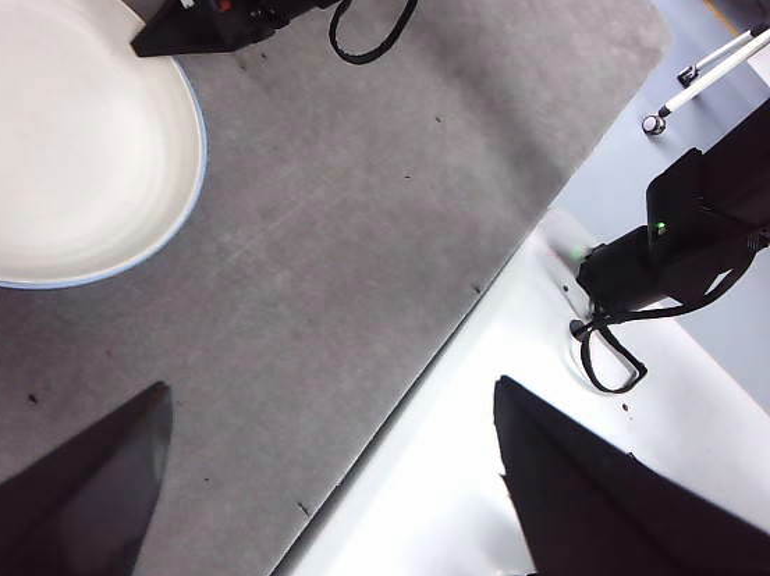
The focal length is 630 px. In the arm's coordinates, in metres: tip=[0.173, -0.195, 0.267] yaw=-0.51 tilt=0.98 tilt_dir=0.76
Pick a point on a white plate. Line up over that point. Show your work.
White plate: pixel (20, 106)
Spot straight below the gripper: (137, 546)
Offset right in the picture: about -0.105 m
Offset up in the picture: about 0.213 m
Picture right, in the arm's axes = (cos(yaw), sin(yaw)) = (cos(-0.51), sin(-0.51)) = (0.873, -0.488)
Picture up, in the arm's axes = (-sin(yaw), cos(yaw)) = (0.488, 0.873)
Move = offset right * picture right + offset up * picture up = -0.105 * (0.873, -0.488) + 0.213 * (0.488, 0.873) = (0.012, 0.237) m
Goal = tip + move = (0.173, -0.195) + (0.012, 0.237) = (0.185, 0.042) m
Distance to move = sqrt(0.012^2 + 0.237^2) = 0.237 m
Already lined up (within 0.02 m)? 0.237 >= 0.02, so no
